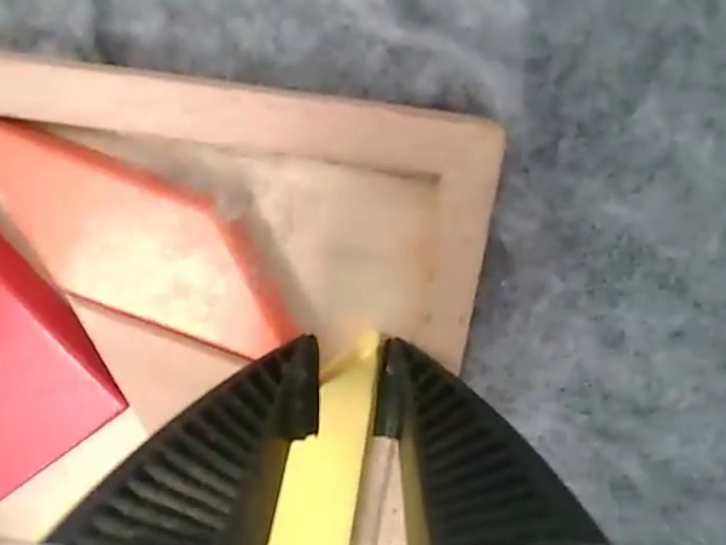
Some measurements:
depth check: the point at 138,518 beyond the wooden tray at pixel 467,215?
No
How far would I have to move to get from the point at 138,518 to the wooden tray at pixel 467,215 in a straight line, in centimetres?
7.0 centimetres
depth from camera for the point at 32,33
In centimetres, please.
11.3 centimetres
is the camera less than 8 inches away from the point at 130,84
Yes
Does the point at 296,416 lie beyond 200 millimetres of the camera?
No
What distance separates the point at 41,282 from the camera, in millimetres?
131 millimetres
